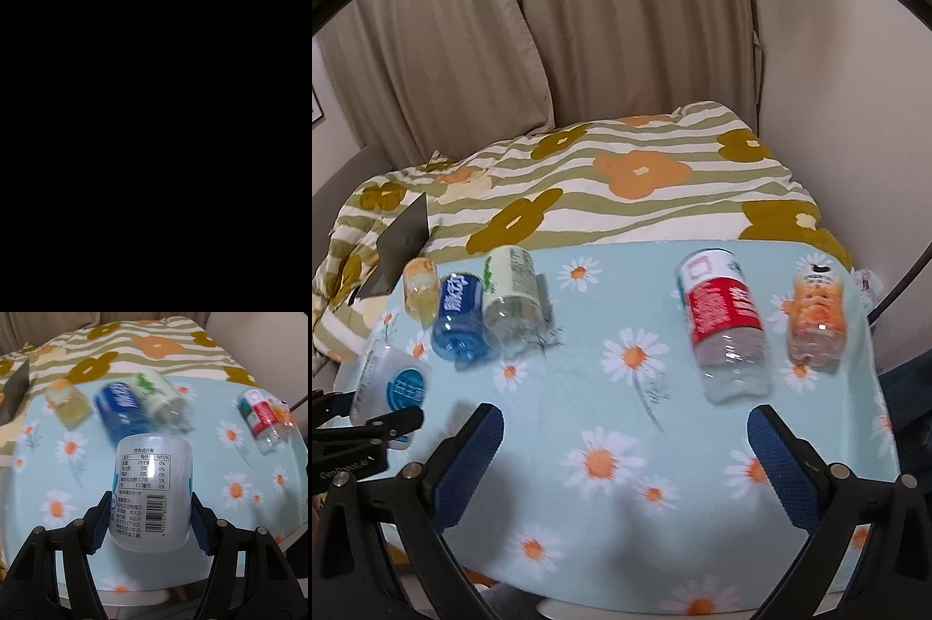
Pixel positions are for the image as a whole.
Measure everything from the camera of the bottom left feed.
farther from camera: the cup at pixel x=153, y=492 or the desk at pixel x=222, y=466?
the desk
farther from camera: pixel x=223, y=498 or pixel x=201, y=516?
pixel x=223, y=498
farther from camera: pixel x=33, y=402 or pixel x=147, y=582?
pixel x=33, y=402
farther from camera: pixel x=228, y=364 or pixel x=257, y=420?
pixel x=228, y=364
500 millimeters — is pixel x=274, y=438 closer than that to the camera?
yes
